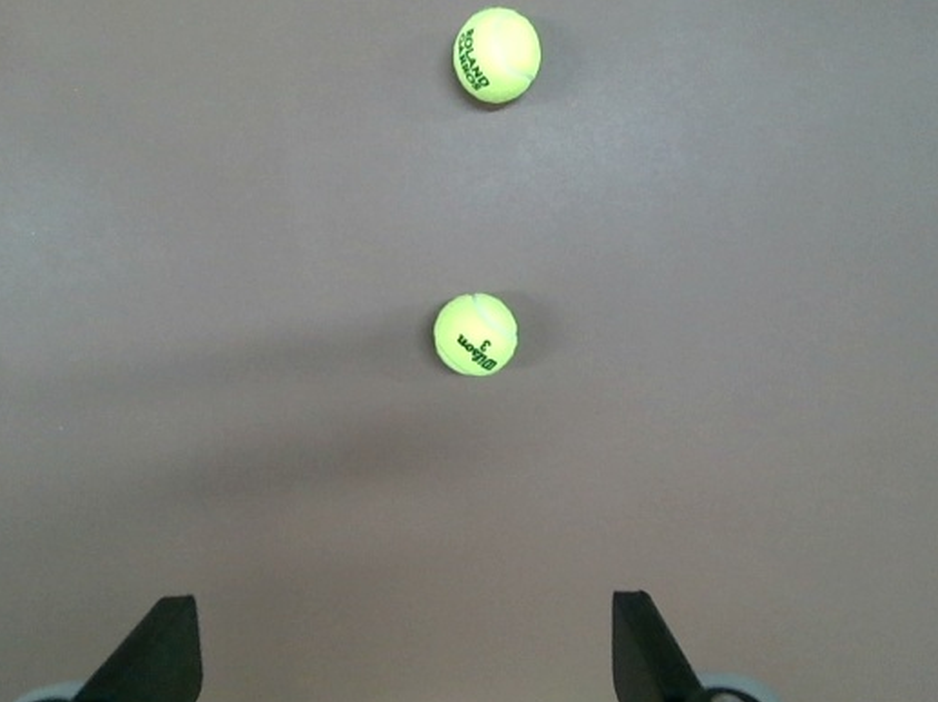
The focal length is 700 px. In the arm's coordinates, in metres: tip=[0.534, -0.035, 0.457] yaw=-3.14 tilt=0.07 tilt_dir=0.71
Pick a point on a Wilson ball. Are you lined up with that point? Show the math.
Wilson ball: pixel (474, 334)
Where the gripper would land: (460, 343)
Offset right in the image ≈ 0.011 m
Offset up in the image ≈ 0.007 m
Image right, in the arm's axes = (cos(yaw), sin(yaw)) = (cos(-3.14), sin(-3.14)) = (-1.000, -0.002)
Image up, in the arm's axes = (-sin(yaw), cos(yaw)) = (0.002, -1.000)
Move = offset right * image right + offset up * image up = 0.011 * (-1.000, -0.002) + 0.007 * (0.002, -1.000) = (-0.011, -0.007) m
Goal = tip + move = (0.534, -0.035) + (-0.011, -0.007) = (0.523, -0.042) m
Length of the move = sqrt((-0.011)^2 + (-0.007)^2) = 0.013 m
Lined up (within 0.02 m)? 0.013 < 0.02, so yes
